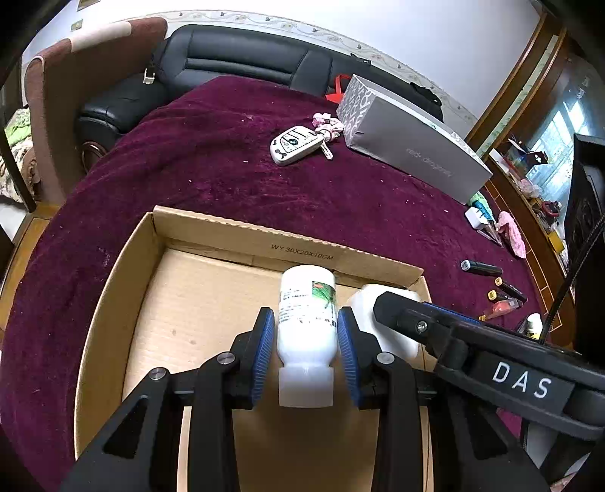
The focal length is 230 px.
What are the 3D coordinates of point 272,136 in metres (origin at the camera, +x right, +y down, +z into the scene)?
(-0.039, -0.151, 0.266)

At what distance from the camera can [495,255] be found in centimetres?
34.5

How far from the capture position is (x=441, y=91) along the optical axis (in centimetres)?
111.1

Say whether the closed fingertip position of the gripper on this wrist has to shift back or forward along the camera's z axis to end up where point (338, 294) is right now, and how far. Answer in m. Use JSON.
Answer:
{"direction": "forward", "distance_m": 0.038}

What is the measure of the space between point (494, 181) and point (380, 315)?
143.8 cm

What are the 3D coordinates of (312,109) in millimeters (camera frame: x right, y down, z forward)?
(16, -273, 371)

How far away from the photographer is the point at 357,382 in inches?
2.78

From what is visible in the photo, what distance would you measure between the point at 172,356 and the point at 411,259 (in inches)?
9.16

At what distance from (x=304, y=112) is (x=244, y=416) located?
0.42 meters

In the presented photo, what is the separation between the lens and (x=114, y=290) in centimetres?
8.7

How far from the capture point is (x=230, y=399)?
6.4cm

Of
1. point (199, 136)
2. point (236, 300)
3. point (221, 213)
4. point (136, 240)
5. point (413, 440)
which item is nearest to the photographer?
point (413, 440)

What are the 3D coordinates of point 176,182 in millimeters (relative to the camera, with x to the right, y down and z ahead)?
(-111, -64, 173)

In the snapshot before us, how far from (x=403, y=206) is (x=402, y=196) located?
24 mm

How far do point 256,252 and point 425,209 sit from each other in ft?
0.90

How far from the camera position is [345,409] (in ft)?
0.40

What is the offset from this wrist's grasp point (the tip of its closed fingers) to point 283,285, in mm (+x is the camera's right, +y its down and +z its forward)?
(-12, -18, 5)

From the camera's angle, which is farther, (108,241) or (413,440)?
(108,241)

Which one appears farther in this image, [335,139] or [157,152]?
[335,139]

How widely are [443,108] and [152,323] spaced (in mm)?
1915

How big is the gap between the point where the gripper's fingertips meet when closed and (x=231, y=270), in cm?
5.8

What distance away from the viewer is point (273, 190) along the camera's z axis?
0.703 ft

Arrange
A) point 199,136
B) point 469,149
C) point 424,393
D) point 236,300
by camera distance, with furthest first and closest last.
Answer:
1. point 469,149
2. point 199,136
3. point 236,300
4. point 424,393

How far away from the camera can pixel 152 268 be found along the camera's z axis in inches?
4.99

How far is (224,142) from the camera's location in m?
0.23

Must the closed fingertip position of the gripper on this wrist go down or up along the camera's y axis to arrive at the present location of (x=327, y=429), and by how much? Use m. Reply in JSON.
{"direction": "down", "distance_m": 0.071}

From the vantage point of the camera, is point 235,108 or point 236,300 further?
point 235,108
